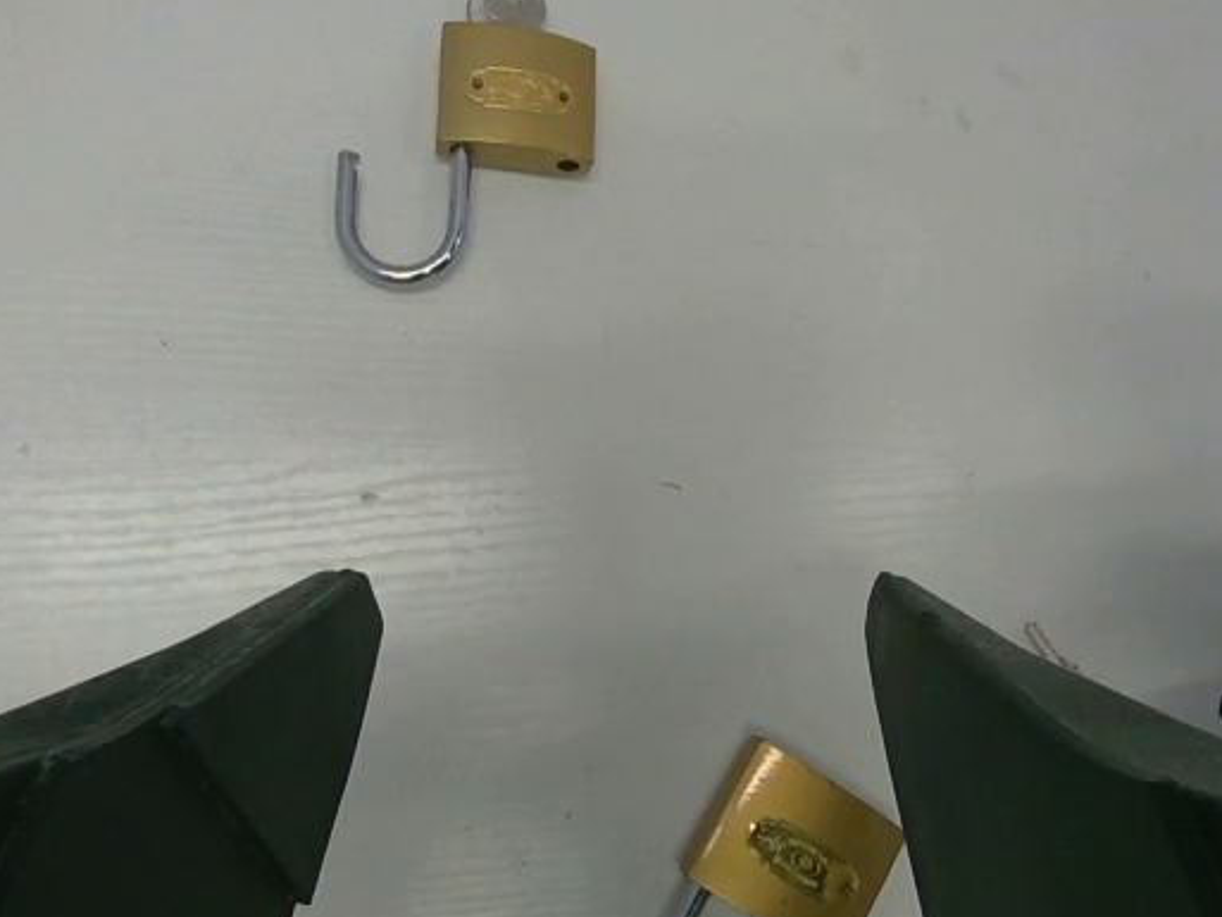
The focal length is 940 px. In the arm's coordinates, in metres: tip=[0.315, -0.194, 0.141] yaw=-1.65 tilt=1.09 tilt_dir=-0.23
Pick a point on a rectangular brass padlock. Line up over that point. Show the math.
Rectangular brass padlock: at (518, 84)
Going straight down, the gripper lands at: (509, 617)
Offset right in the image ≈ -0.006 m
Offset up in the image ≈ 0.158 m
Image right, in the arm's axes = (cos(yaw), sin(yaw)) = (cos(-1.65), sin(-1.65)) = (-0.079, -0.997)
Image up, in the arm's axes = (-sin(yaw), cos(yaw)) = (0.997, -0.079)
Move = offset right × image right + offset up × image up = -0.006 × (-0.079, -0.997) + 0.158 × (0.997, -0.079) = (0.158, -0.006) m
New position = tip + move = (0.315, -0.194) + (0.158, -0.006) = (0.473, -0.200) m
Distance to move = √(0.158² + (-0.006)²) = 0.158 m
Lined up to begin with (within 0.02 m)? 0.158 ≥ 0.02, so no
